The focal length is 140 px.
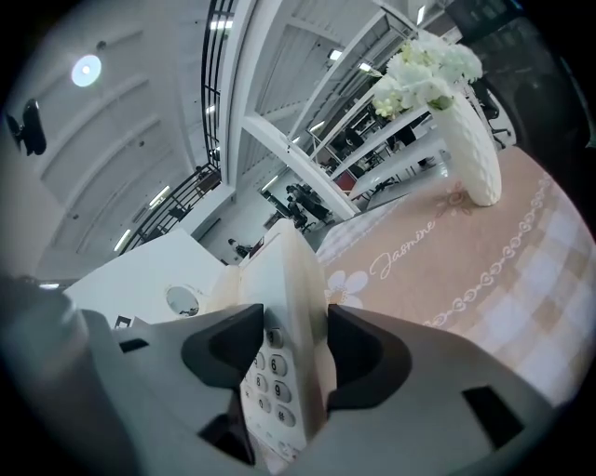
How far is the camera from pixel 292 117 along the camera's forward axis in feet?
9.816

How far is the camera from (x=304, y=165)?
1.872 metres

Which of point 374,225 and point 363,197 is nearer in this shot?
point 374,225

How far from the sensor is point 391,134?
1.051 meters

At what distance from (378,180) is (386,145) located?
2.194 m

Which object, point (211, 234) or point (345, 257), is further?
point (211, 234)

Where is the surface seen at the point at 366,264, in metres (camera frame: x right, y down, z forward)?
(0.166, 0.065, 0.310)

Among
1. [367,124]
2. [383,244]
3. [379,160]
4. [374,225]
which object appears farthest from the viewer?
[367,124]

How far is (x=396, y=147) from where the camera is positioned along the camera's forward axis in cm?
166.1

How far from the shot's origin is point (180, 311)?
1670 millimetres

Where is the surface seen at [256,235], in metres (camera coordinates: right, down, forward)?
(-1.405, -0.044, 4.870)

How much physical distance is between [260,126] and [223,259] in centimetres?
400.6

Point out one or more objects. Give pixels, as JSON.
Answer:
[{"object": "vase", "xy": [469, 139]}, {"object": "telephone", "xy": [278, 344]}]

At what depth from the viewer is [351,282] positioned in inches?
12.14

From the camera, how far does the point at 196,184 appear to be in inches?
140.23

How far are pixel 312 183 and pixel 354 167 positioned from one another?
1046 mm

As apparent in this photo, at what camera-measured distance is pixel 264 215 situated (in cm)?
507.9

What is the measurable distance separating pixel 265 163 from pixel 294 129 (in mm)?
3398
